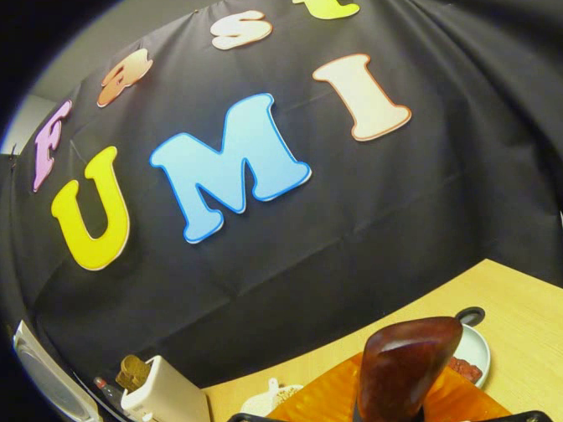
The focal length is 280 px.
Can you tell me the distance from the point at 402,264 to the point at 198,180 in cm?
54.3

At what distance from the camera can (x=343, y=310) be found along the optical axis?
58.5 centimetres

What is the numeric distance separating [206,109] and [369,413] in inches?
28.96

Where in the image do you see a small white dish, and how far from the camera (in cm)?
(271, 394), 38.2 cm

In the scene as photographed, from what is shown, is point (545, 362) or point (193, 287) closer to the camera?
point (545, 362)

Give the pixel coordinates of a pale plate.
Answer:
(476, 351)

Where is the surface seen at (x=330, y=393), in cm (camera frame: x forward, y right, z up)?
(8.6, 1.2, -8.3)

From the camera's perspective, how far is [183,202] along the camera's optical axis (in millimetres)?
634

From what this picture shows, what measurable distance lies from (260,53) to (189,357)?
93.6 centimetres

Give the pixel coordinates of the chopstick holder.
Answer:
[171, 399]

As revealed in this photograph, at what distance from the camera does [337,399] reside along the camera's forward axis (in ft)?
0.264

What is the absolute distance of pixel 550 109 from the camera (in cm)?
34.9

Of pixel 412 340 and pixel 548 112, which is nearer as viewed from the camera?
pixel 412 340

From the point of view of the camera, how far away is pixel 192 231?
2.058ft

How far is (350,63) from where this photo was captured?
2.029 feet

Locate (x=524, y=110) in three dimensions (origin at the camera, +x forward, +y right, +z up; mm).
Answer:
(417, 544, 317)

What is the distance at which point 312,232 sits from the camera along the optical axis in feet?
1.977

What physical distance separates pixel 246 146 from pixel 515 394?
0.714 m

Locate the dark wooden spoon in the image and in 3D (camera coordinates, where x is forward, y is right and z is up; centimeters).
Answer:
(408, 362), at (5.4, 3.0, -4.5)

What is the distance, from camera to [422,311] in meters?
0.417

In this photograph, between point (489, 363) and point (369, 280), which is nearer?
point (489, 363)
